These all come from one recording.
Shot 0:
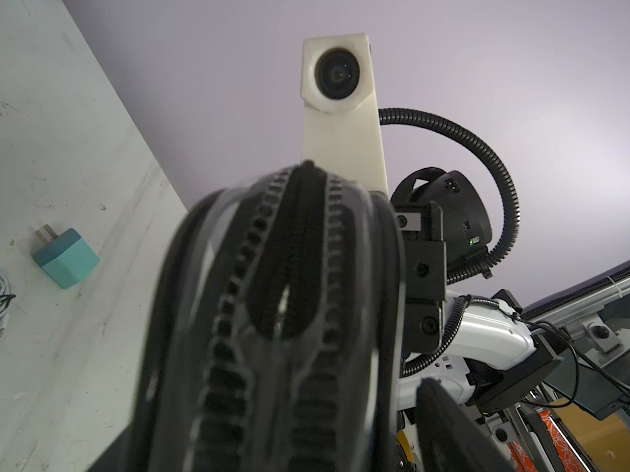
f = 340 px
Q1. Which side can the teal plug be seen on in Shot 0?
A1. Left

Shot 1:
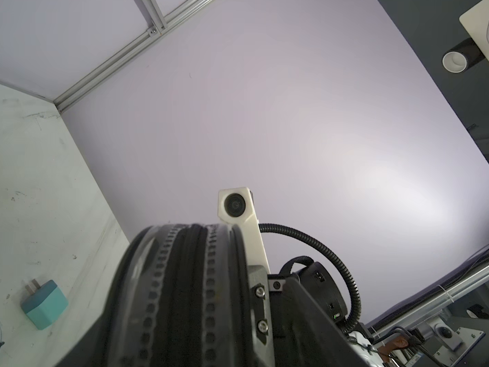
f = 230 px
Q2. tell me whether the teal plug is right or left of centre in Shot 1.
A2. Left

